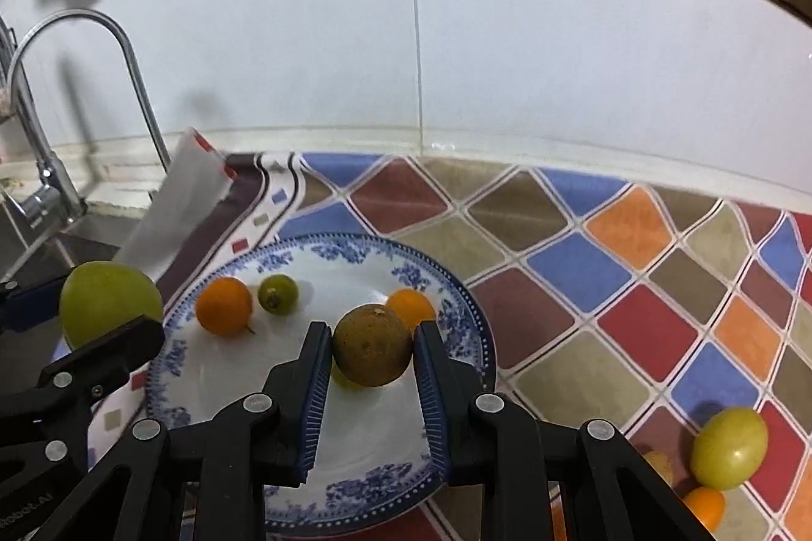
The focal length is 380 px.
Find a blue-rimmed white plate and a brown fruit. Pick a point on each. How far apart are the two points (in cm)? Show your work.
Blue-rimmed white plate: pixel (372, 471), depth ≈ 16.1 cm
Brown fruit: pixel (372, 340), depth ≈ 11.2 cm
Difference in the image plane ≈ 8.6 cm
Depth difference = 16.1 - 11.2 = 4.9 cm
Straight-line distance = √(difference in the image plane² + depth difference²) = √(8.6² + 4.9²) = 9.9 cm
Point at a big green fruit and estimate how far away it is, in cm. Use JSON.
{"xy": [103, 296], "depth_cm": 12.0}
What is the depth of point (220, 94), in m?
0.359
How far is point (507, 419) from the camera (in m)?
0.070
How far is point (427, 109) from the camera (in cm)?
31.9
